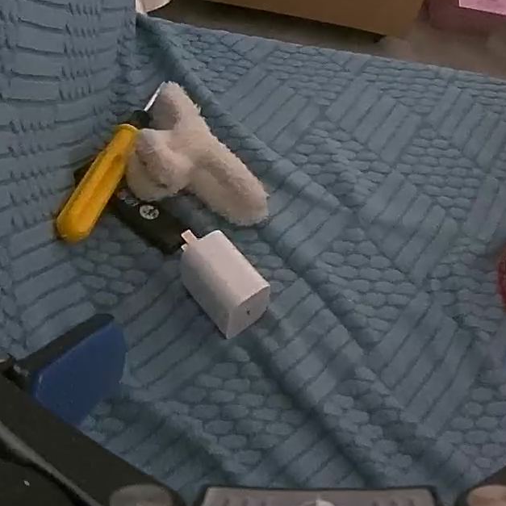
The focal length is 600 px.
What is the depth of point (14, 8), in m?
0.244
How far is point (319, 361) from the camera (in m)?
0.330
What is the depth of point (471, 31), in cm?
129.9
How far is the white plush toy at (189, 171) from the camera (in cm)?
36.6
